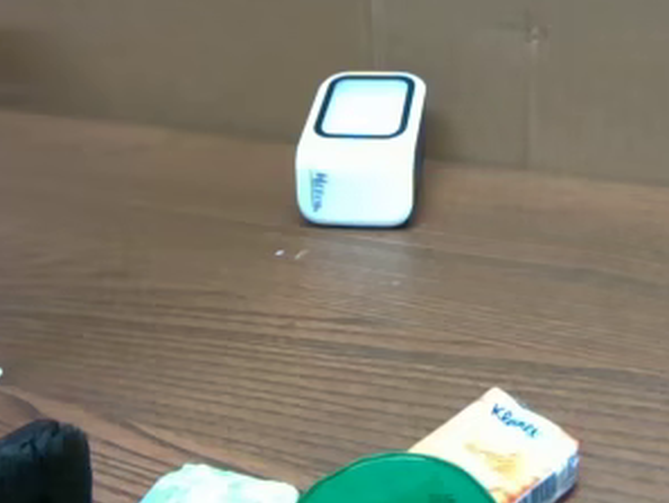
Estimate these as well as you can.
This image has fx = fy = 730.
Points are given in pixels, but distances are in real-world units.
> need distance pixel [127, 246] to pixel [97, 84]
Roughly 35.1cm.
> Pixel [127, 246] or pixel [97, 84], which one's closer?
Pixel [127, 246].
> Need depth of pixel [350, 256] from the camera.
Roughly 52.4cm.
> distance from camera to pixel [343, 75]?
Roughly 60.4cm.
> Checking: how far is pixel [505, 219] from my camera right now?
Roughly 55.1cm.
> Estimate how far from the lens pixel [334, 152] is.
Roughly 54.2cm.
